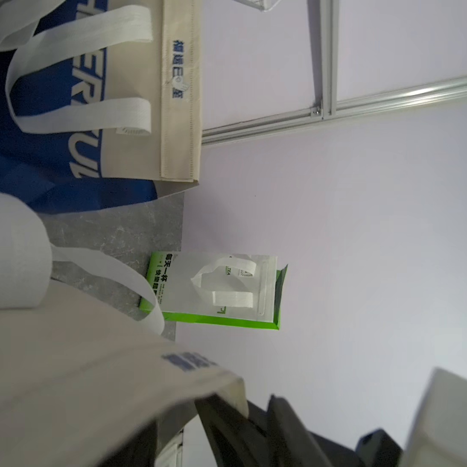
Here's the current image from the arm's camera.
In the pointing direction, the distance still to close between the jaws and the bag at (89, 126) is 20 cm.
The white handle at (220, 297) lies to the gripper's right.
In the wrist camera view, aligning the jaws with the bag at (89, 126) takes a move of 10 cm left and 7 cm up.
The estimated depth of the white handle at (220, 297) from the camera is 50 cm.
